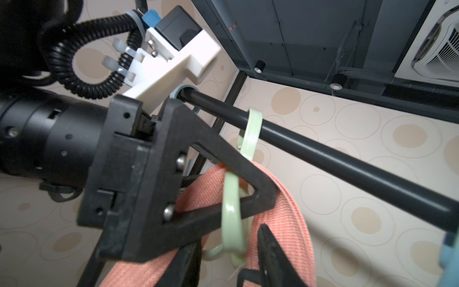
### In the wrist camera image, does the gripper need to move up or down to point straight at the pale green hook near x=231, y=216?
up

